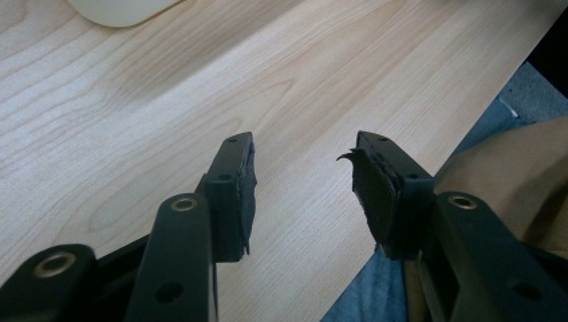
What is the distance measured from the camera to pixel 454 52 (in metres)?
0.260

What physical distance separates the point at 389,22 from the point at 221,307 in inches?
9.78

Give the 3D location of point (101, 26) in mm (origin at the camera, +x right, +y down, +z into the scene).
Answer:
(-111, -82, 174)

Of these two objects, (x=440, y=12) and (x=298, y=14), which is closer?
(x=298, y=14)

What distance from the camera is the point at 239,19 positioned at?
203 mm

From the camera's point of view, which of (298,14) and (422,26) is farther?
(422,26)

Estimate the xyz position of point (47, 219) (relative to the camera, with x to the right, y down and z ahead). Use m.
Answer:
(-0.120, 0.030, 0.147)

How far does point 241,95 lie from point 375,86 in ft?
0.348

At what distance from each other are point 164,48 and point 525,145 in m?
0.314

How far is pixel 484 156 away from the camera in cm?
27.0

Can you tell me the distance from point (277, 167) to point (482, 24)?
0.838 feet

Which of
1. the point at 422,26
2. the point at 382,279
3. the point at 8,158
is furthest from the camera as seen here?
the point at 382,279

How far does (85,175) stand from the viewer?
0.156 m

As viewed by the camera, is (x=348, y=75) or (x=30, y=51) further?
(x=348, y=75)

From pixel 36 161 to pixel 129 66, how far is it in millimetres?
72

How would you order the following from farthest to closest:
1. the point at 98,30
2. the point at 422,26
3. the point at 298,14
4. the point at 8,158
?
the point at 422,26 → the point at 298,14 → the point at 98,30 → the point at 8,158

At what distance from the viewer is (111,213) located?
6.13 inches

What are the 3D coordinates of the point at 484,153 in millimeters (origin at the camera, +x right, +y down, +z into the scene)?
(188, -7, 272)

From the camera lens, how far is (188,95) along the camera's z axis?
181mm

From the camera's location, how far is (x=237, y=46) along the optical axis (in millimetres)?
198

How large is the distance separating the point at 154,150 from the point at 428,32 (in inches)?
9.64

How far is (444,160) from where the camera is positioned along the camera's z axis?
23.1 cm

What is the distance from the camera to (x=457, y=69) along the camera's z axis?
0.257m
